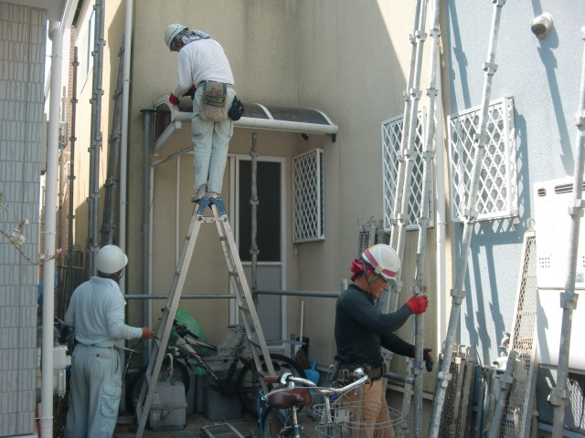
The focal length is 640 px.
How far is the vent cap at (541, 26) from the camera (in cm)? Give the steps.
Edge pixels: (541, 13), (541, 39)
Physical size ≈ 15.6 cm
Size in the image = 39 − 13 = 26 px
Depth = focal length × physical size / size in the image = 640 × 15.6 / 26 = 384.0 cm
